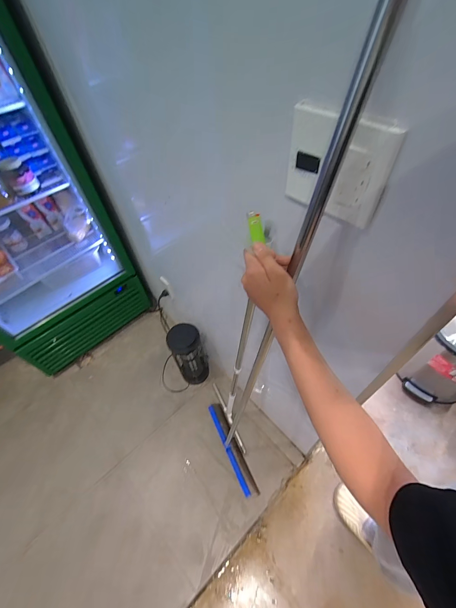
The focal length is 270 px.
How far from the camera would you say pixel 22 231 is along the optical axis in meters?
1.321

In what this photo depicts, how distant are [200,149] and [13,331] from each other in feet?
3.902

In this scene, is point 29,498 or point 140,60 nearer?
point 140,60

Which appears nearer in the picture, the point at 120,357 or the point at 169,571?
the point at 169,571

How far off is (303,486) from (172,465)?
0.599m

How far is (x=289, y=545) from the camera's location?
3.665ft

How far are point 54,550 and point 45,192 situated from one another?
147.3 cm

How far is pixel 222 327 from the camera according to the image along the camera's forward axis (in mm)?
1548

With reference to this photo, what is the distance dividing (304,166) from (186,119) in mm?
871

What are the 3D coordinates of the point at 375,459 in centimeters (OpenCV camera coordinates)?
(17.9, 18.9, 33.2)

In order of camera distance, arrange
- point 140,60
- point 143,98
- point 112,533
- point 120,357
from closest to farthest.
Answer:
point 140,60 → point 143,98 → point 112,533 → point 120,357

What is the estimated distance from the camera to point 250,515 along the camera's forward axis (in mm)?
1168

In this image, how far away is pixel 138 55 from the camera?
31.60 inches

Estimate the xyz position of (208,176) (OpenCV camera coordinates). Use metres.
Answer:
(-0.096, -0.633, 1.360)

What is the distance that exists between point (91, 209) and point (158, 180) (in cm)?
42.3

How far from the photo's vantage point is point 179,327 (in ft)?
4.225

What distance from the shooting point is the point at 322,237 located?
44.4cm

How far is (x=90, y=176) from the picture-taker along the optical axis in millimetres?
1073

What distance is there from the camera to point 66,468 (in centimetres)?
127.9

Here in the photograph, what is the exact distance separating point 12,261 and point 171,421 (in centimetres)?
104.4

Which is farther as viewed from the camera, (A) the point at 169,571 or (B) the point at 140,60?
(A) the point at 169,571

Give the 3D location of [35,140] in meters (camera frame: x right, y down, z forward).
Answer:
(-0.761, -0.647, 1.083)

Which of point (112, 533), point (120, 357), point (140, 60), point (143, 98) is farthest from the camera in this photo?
point (120, 357)
